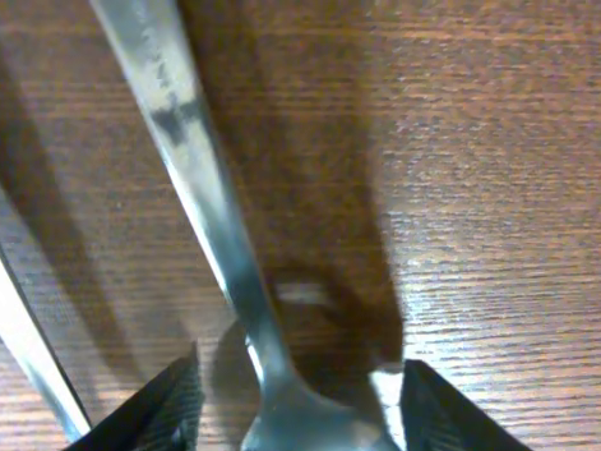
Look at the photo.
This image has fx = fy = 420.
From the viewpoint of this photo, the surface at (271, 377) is 10cm away.
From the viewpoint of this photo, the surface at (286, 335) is 10cm away.
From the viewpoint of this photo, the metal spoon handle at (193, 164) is 8cm away.
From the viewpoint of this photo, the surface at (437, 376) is 8cm away.
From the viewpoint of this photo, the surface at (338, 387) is 10cm away.
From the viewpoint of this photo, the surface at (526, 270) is 10cm away.
